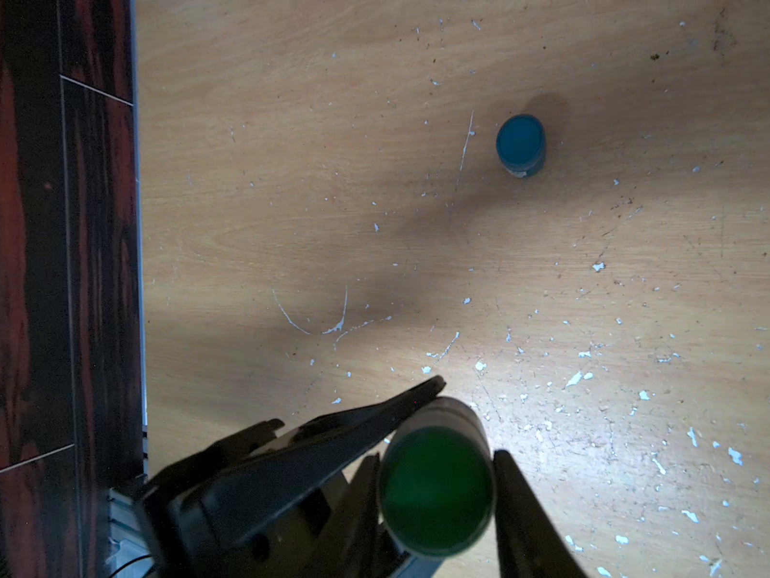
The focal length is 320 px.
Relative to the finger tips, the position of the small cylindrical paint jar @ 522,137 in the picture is higher.
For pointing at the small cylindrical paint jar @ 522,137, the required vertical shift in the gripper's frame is up.
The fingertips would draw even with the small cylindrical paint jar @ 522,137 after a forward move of 17.7 centimeters.
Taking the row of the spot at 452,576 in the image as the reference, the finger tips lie above it.
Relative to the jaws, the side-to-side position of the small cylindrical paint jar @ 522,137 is 6.3 centimeters to the right.
